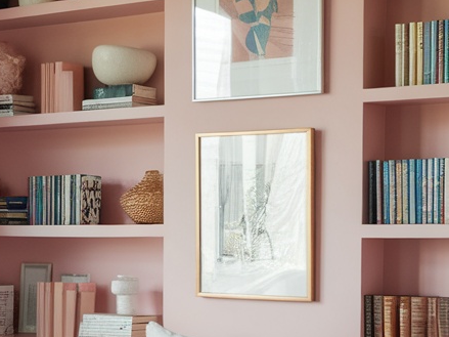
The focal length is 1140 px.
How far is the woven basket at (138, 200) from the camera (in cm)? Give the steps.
Edge pixels: (147, 170), (147, 224)
Real size ≈ 18.8 cm
Size in pixels = 224 - 170 = 54 px
Distance = focal length * real size / size in pixels = 1140 * 18.8 / 54 = 396.9 cm
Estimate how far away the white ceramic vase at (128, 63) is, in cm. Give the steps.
Edge pixels: (91, 65), (156, 65)
Real size ≈ 22.8 cm
Size in pixels = 156 - 91 = 65 px
Distance = focal length * real size / size in pixels = 1140 * 22.8 / 65 = 399.9 cm
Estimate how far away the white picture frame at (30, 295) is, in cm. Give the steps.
Edge pixels: (36, 263), (32, 335)
Real size ≈ 28.1 cm
Size in pixels = sqrt((36 - 32)^2 + (335 - 263)^2) = 72 px
Distance = focal length * real size / size in pixels = 1140 * 28.1 / 72 = 444.9 cm
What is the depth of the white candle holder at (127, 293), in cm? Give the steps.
Edge pixels: (125, 275), (125, 316)
Real size ≈ 14.4 cm
Size in pixels = 316 - 275 = 41 px
Distance = focal length * real size / size in pixels = 1140 * 14.4 / 41 = 400.4 cm
